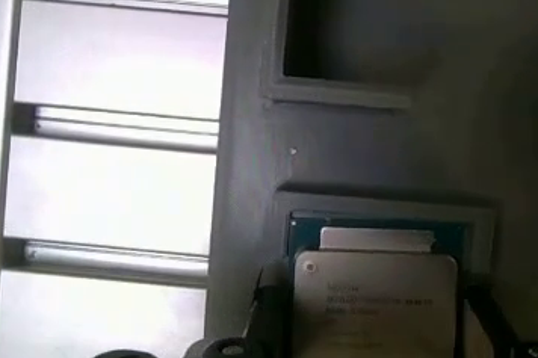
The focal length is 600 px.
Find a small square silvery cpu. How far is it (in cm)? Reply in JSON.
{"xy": [374, 307], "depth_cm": 15.5}
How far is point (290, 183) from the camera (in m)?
0.165
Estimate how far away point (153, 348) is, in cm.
17.5
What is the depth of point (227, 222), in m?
0.165
